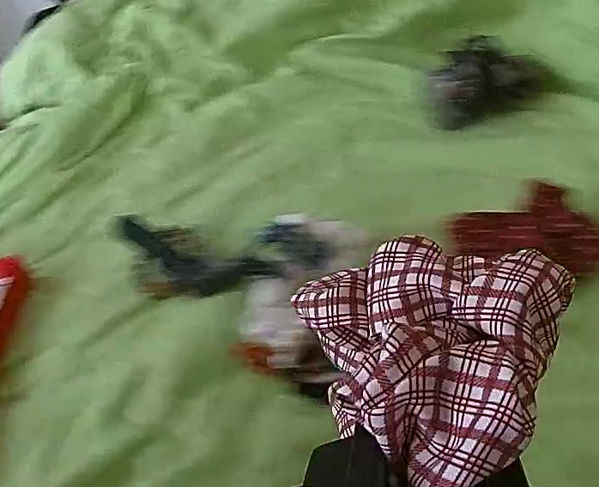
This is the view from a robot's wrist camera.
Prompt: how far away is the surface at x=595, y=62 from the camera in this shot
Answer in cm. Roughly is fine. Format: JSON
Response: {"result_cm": 38}

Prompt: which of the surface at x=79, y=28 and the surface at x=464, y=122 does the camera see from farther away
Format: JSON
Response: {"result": "surface at x=79, y=28"}

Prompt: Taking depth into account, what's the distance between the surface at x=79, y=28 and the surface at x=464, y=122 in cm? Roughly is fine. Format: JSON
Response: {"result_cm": 59}

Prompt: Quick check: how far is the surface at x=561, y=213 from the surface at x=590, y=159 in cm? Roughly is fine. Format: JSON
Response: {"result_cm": 10}

